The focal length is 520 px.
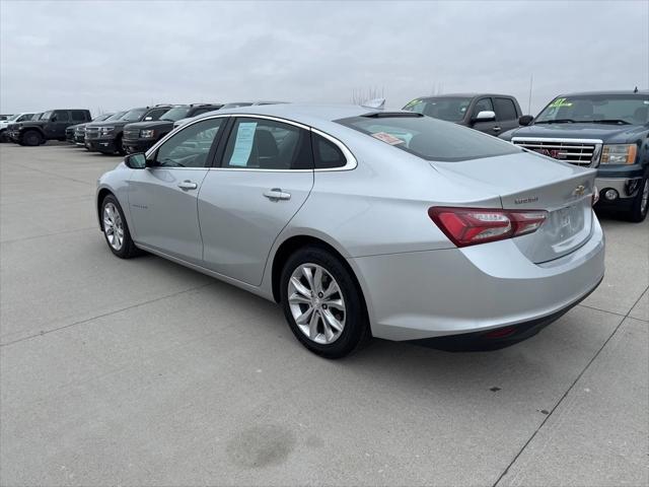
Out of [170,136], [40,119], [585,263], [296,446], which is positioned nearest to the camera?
[296,446]

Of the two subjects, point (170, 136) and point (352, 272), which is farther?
point (170, 136)

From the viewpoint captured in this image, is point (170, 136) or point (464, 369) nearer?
point (464, 369)

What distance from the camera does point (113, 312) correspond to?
13.5ft

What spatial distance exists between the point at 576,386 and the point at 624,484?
2.67 feet

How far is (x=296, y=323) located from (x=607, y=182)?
4.87 metres

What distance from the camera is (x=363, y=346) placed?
126 inches

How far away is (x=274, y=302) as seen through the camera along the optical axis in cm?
403

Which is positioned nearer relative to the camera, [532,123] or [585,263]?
[585,263]

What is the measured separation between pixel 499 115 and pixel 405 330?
8821 millimetres

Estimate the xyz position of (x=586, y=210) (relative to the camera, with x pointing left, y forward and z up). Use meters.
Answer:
(-1.67, 3.34, 0.21)

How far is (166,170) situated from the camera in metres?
4.45

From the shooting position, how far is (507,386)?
303 cm

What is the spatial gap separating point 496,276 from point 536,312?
330mm

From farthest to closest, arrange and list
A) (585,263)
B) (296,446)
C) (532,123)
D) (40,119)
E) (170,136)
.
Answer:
(40,119), (532,123), (170,136), (585,263), (296,446)

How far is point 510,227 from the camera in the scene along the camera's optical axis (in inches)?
104

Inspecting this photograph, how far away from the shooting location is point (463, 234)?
257 cm

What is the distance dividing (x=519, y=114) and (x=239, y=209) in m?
9.86

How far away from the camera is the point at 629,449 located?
245 centimetres

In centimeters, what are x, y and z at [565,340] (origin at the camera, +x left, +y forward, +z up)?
(-163, 355, -66)

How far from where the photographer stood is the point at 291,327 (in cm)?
349

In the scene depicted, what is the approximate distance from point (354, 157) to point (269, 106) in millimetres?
1291

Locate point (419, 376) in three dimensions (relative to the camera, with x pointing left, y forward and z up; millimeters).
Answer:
(-569, 3145, -800)
